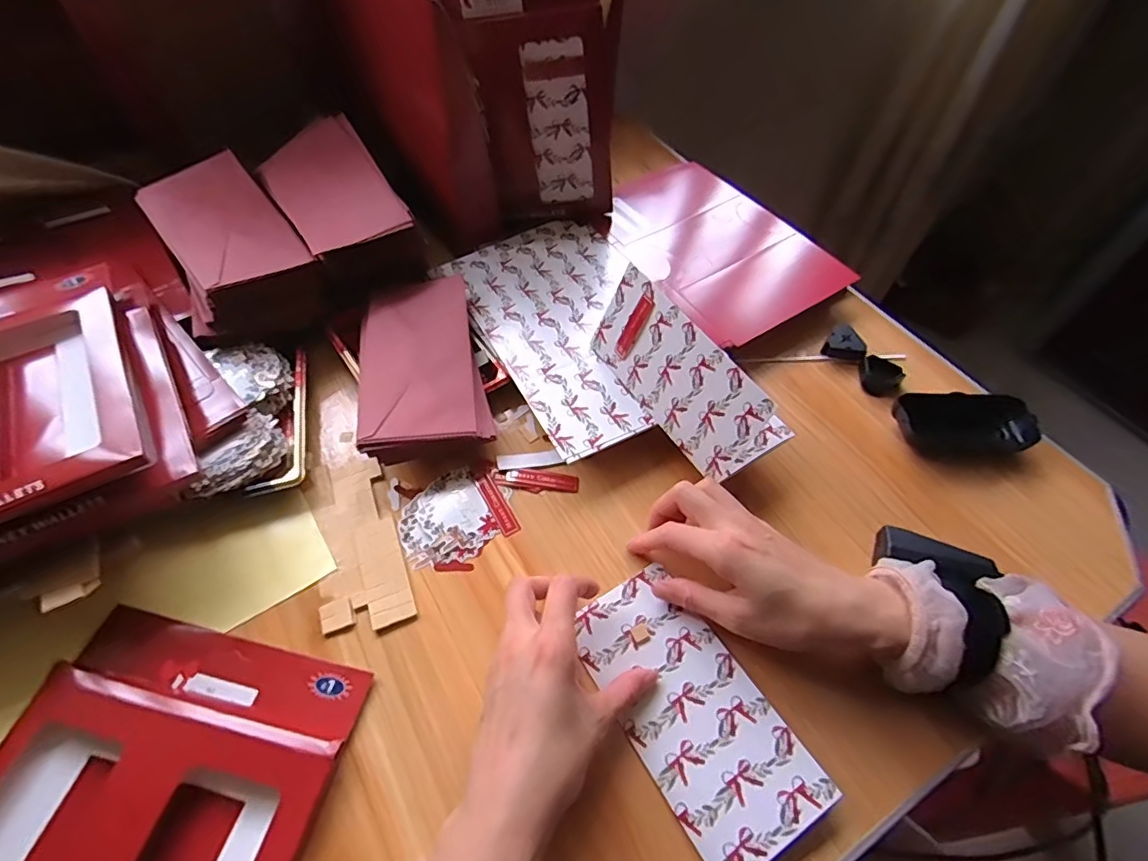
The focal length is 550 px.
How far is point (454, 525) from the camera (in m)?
0.428
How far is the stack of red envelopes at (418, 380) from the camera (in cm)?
48.9
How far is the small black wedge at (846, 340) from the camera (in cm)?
53.6
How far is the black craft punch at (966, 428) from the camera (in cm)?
47.9
